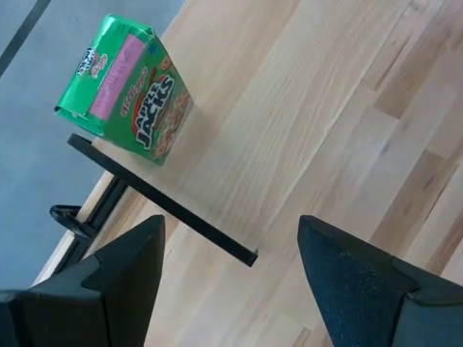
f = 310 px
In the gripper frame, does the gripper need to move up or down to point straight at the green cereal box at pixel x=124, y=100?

up

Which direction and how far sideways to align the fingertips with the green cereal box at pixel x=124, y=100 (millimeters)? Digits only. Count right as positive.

-64

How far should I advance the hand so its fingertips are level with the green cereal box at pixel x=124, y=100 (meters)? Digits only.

0.109

